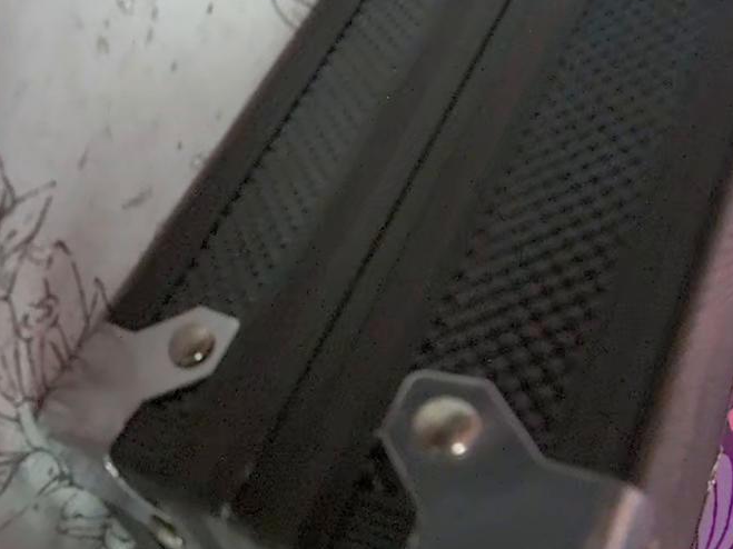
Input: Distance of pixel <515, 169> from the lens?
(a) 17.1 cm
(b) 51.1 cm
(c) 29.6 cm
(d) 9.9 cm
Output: d
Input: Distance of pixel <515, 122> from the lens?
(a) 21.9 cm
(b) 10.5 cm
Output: b
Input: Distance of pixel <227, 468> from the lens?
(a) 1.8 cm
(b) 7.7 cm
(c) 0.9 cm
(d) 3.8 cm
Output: b
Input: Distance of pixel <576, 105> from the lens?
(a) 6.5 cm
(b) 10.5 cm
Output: b
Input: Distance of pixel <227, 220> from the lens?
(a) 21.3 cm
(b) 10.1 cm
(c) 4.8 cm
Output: b
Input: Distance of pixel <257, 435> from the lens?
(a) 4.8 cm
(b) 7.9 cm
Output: b
